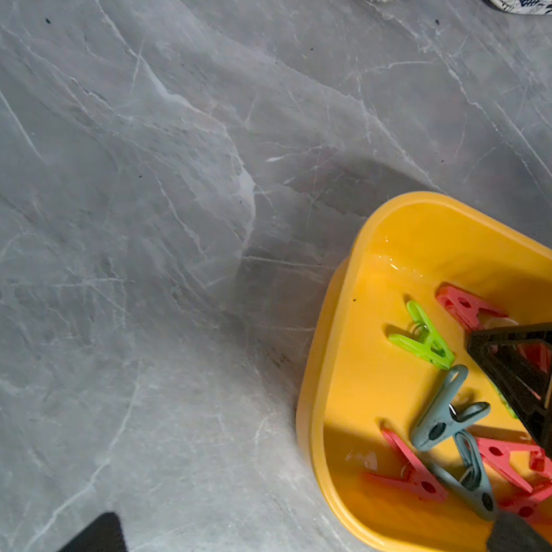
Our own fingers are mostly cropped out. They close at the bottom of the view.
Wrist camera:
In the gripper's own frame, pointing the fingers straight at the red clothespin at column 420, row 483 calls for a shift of 2.5 in to the right and 3.9 in down.
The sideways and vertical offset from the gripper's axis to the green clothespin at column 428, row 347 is 2.9 in to the right and 1.6 in down.
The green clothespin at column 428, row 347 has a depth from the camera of 9.7 in.
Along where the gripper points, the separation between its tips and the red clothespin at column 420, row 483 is 3.9 in.
